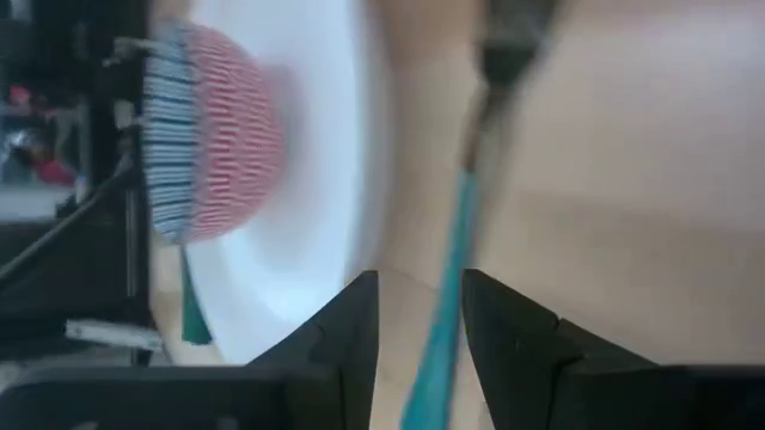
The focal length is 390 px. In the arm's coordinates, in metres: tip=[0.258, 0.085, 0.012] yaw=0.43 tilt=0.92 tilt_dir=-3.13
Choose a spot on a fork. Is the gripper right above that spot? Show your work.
Fork: pixel (452, 269)
Going straight down, the gripper lands at: (493, 269)
Error right in the image ~ -0.018 m
Error up in the image ~ -0.003 m
Image right, in the arm's axes = (cos(yaw), sin(yaw)) = (cos(0.43), sin(0.43)) = (0.909, 0.417)
Image up, in the arm's axes = (-sin(yaw), cos(yaw)) = (-0.417, 0.909)
Move = error right * image right + error up * image up = -0.018 * (0.909, 0.417) + (-0.003) * (-0.417, 0.909) = (-0.015, -0.010) m
Goal = tip + move = (0.258, 0.085) + (-0.015, -0.010) = (0.243, 0.075) m
Distance to move = sqrt((-0.015)**2 + (-0.010)**2) = 0.018 m
Lined up (within 0.02 m)? 0.018 < 0.02, so yes
